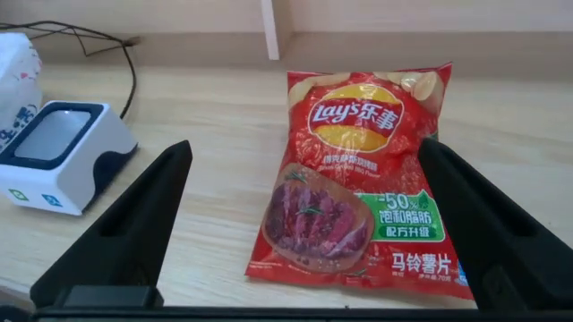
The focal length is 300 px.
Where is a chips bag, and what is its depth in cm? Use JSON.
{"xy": [353, 232], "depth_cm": 20.2}
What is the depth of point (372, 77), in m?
0.27
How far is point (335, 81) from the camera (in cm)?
27.8
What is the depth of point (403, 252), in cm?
19.7
